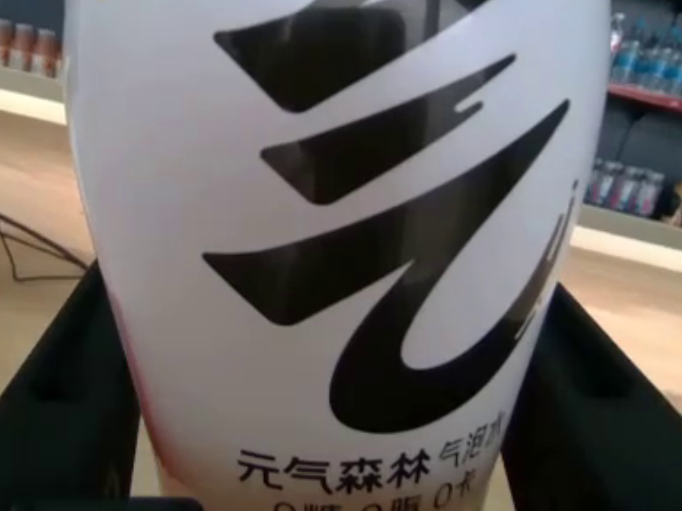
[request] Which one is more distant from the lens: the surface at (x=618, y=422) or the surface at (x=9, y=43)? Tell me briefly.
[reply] That's the surface at (x=9, y=43).
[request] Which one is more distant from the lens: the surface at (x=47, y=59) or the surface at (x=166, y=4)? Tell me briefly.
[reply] That's the surface at (x=47, y=59).
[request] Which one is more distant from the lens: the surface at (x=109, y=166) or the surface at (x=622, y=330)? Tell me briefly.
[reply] That's the surface at (x=622, y=330).
